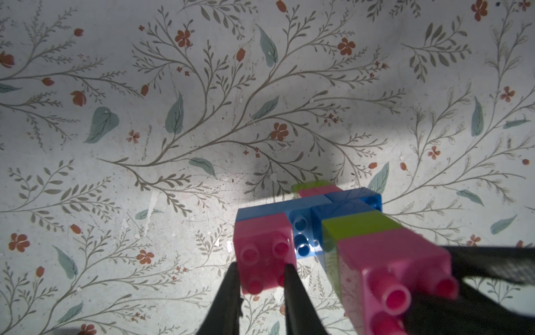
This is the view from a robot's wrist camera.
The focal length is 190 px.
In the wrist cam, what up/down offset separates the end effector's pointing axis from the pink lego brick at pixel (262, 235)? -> Estimate: 0.016 m up.
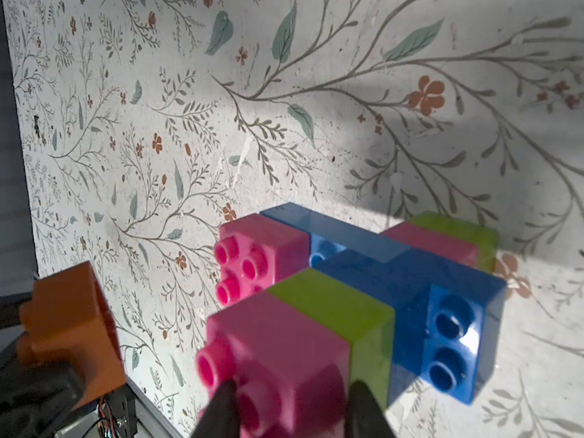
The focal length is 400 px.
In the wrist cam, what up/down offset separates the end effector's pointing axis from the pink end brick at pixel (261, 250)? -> Estimate: 0.001 m up.
